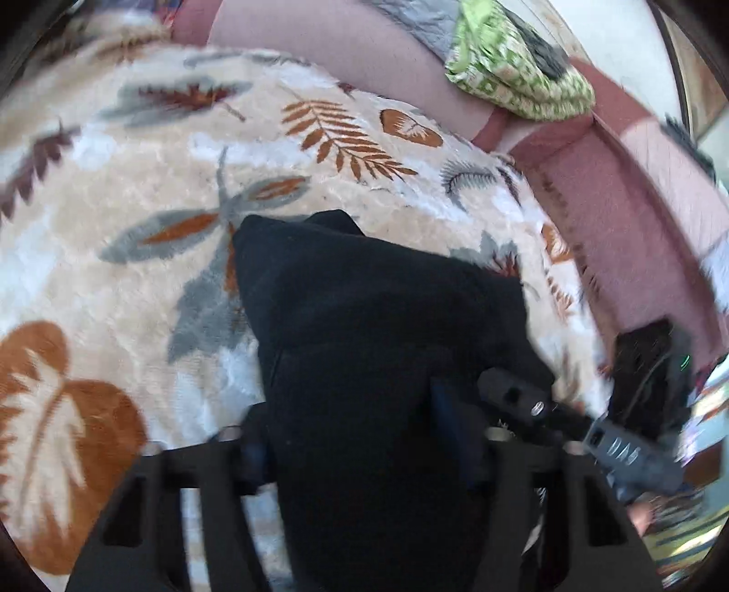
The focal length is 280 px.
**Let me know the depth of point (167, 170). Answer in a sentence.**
It's about 13.4 cm away.

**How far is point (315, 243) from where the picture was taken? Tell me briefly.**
Roughly 12.2 cm.

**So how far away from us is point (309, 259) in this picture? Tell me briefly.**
Maybe 11.7 cm.

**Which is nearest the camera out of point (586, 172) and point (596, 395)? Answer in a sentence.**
The nearer one is point (596, 395).

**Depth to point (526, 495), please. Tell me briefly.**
Around 4.6 cm.

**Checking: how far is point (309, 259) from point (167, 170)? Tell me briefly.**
Around 12.6 cm.

